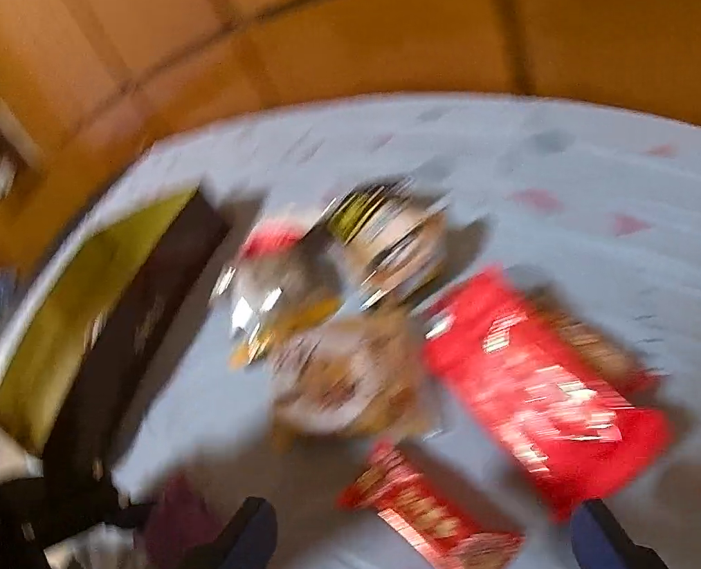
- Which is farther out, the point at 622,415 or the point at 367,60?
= point at 367,60
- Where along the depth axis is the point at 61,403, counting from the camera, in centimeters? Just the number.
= 23.8
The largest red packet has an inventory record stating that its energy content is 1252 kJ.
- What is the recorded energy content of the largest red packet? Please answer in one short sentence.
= The recorded energy content of the largest red packet is 1252 kJ.
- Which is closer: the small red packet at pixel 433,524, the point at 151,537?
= small red packet at pixel 433,524
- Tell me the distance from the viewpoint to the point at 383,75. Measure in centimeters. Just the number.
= 47.9
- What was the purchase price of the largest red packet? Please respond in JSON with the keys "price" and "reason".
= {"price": null, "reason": "The price cannot be determined from the photo."}
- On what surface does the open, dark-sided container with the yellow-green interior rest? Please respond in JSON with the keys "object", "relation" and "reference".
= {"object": "open dark-sided container", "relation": "on", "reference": "table with a pale, patterned surface"}
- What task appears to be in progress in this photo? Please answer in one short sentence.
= A gripper appears to be handling wrapped items on a table.
